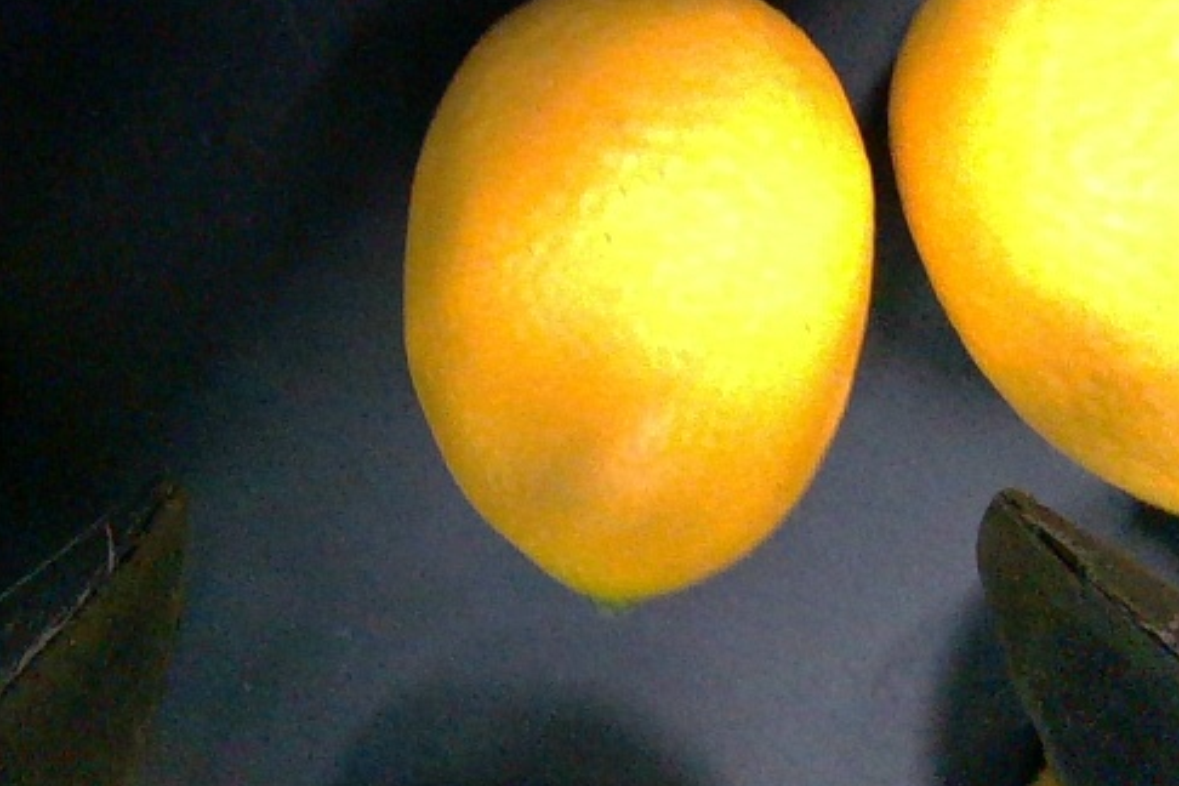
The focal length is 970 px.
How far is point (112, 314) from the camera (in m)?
0.18
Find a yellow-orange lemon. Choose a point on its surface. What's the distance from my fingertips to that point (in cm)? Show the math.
Where the fingertips would meet: at (578, 519), depth: about 10.0 cm
Yellow-orange lemon: at (636, 268), depth: about 10.3 cm
Ahead = object depth - fingertip depth = 10.3 - 10.0 = 0.3 cm
Right of the fingertips: about 0.6 cm
Down from the fingertips: about -2.6 cm
Distance = sqrt(ahead^2 + right^2 + down^2) = sqrt(0.3^2 + 0.6^2 + (-2.6)^2) = 2.7 cm
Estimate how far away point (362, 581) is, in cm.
18.2
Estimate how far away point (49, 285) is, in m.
0.19
